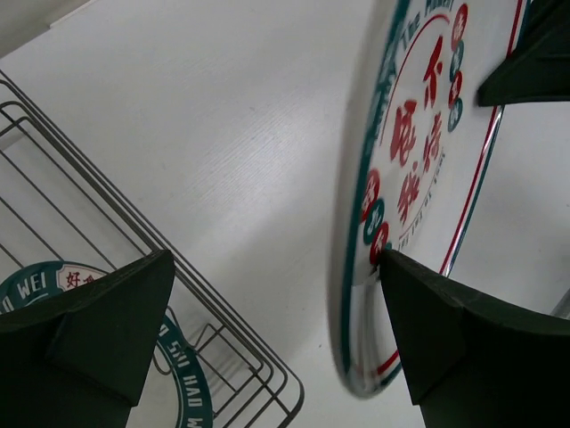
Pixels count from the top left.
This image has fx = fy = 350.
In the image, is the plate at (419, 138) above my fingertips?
Yep.

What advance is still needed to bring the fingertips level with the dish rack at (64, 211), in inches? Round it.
Approximately 6 inches.

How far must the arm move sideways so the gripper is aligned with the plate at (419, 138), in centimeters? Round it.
6 centimeters right.

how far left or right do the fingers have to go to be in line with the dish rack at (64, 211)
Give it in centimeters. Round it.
23 centimeters left.

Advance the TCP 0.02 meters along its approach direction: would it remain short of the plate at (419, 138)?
Yep.

